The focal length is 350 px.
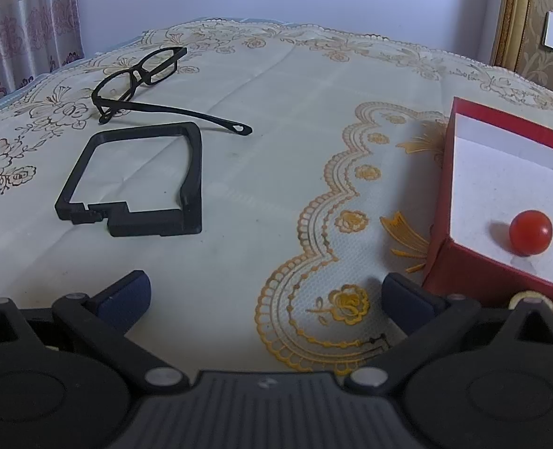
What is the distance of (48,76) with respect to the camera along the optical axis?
38.3cm

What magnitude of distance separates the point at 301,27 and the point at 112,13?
670 millimetres

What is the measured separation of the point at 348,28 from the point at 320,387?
2.900ft

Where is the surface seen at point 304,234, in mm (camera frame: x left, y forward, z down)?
(-15, 184, 5)

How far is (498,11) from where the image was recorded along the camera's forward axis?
1.878 ft

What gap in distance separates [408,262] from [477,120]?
0.552 ft

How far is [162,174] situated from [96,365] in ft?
0.570

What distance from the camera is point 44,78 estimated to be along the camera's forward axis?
1.245ft

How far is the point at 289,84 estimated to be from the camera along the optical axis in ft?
1.112

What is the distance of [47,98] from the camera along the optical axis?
0.325m

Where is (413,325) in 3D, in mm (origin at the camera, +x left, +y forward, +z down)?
(-47, 110, 35)

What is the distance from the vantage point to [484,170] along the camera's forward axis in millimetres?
231

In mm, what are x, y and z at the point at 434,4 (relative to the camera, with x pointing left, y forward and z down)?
(-390, 667, -523)

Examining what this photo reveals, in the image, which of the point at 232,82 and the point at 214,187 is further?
the point at 232,82

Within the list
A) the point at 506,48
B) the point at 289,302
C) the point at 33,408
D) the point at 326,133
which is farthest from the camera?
the point at 506,48

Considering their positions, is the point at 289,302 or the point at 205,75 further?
the point at 205,75

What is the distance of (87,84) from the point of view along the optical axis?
13.64 inches

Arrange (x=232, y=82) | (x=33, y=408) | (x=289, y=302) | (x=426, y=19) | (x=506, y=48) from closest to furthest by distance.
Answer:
(x=33, y=408), (x=289, y=302), (x=232, y=82), (x=506, y=48), (x=426, y=19)

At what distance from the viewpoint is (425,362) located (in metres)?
0.068

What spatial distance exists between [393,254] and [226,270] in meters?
0.084

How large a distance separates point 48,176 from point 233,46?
1.081 feet

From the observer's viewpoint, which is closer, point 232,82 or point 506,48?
point 232,82

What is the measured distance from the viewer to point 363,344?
0.448 ft
